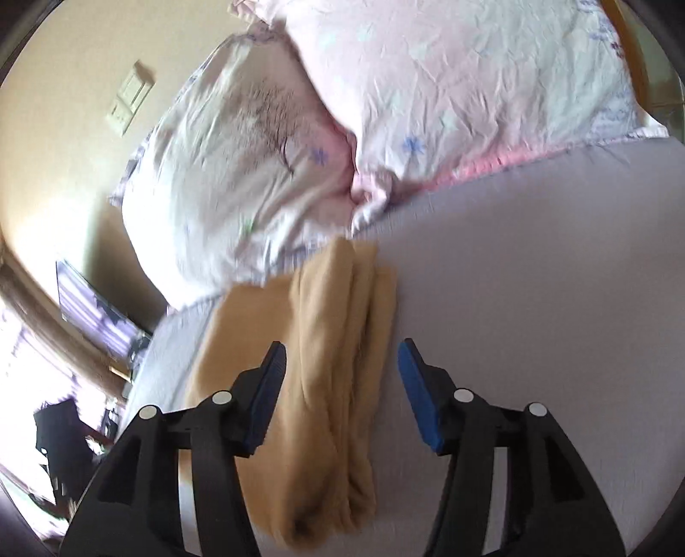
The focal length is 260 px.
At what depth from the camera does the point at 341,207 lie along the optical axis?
314mm

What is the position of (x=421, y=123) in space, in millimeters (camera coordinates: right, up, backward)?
(78, 154, -214)

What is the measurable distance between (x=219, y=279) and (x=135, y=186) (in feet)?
0.871

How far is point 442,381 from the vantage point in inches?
3.31

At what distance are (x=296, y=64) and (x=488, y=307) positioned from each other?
0.336 meters

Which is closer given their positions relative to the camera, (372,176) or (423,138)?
(423,138)

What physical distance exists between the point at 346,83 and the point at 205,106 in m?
0.188

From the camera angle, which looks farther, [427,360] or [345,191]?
[345,191]

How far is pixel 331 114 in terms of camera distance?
0.272 m

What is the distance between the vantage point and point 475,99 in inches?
6.96

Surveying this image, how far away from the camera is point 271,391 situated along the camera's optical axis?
94 millimetres

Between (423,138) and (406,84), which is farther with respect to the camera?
(423,138)

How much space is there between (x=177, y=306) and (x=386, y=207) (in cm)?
50.8

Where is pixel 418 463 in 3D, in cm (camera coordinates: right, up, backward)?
(4.8, -11.2, -13.1)

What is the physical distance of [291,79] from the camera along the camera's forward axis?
0.805 ft

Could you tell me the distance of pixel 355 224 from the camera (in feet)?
1.000

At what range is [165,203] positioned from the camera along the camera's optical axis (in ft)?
1.081
